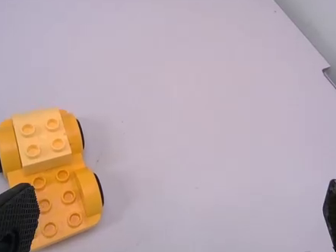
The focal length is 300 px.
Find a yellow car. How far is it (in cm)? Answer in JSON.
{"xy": [48, 176], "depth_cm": 20.9}
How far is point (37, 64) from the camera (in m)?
0.281
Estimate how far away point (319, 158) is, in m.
0.338
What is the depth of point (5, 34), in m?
0.288
